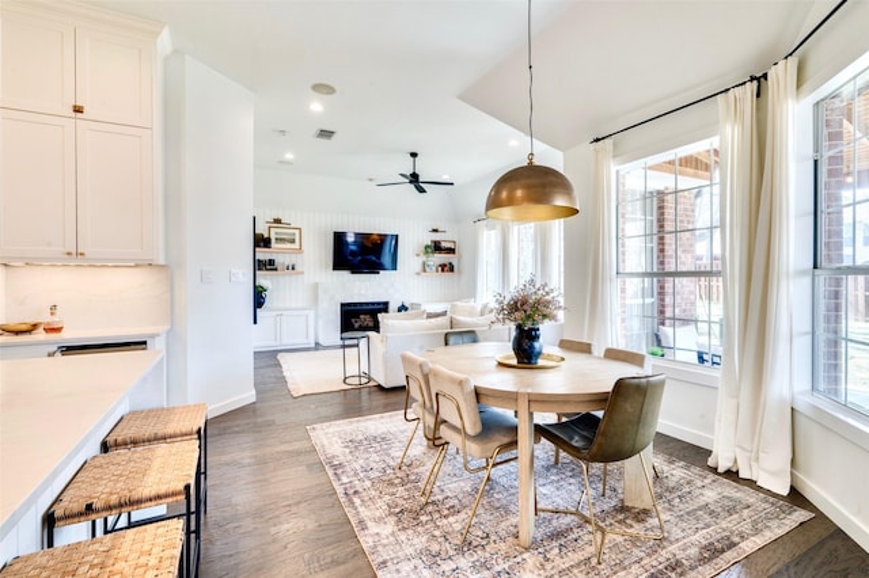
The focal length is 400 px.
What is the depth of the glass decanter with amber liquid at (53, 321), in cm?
288.8
